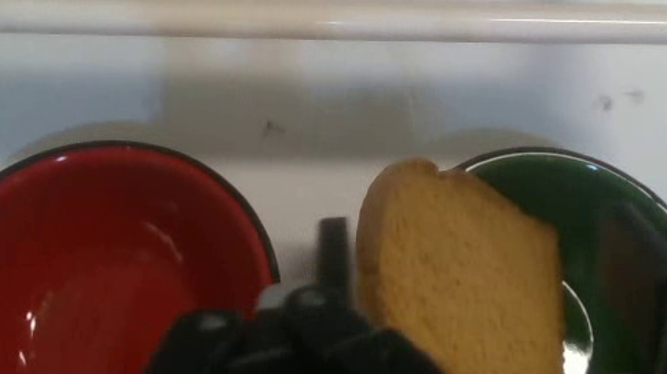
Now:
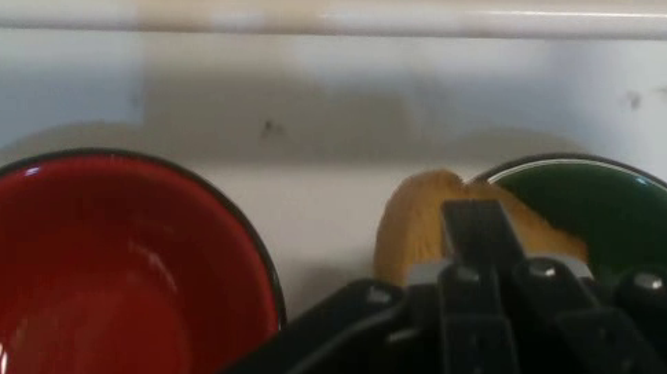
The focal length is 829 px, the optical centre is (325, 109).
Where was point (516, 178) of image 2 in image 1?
[491, 168]
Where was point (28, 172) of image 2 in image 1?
[57, 160]
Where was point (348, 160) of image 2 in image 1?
[342, 155]
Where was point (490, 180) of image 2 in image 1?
[467, 170]
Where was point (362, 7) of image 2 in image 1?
[348, 13]
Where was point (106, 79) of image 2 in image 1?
[123, 82]
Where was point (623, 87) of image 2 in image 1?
[596, 90]
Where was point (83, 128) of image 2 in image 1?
[102, 126]
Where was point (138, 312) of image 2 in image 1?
[150, 287]
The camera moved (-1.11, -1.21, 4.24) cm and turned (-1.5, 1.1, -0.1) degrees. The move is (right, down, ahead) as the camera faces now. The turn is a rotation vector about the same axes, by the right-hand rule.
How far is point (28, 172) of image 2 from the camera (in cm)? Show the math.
In image 1: (57, 160)
Lens distortion: small
Without the rotation = (57, 160) rotated by (1.5, -1.1, 0.1) degrees = (40, 138)
Shift in y = 138 - 172 = -34 px
Pixels from centre = 138 - 109 = 29 px
Depth = (focal length × move down - pixels from centre × move ahead) / shift = (829 × (-1.21) - 29 × 4.24) / (-34) = (-1003.09 - 122.96) / (-34) = -1126.05 / (-34) = 33.1 cm
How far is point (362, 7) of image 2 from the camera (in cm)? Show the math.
In image 1: (348, 13)
Lens distortion: small
Without the rotation = (348, 13) rotated by (1.5, -1.1, 0.1) degrees = (332, -9)
Shift in x = 332 - 362 = -30 px
Pixels from centre = 332 - 325 = 7 px
Depth = (focal length × move right - pixels from centre × move ahead) / shift = (829 × (-1.11) - 7 × 4.24) / (-30) = (-920.19 - 29.68) / (-30) = -949.87 / (-30) = 31.7 cm
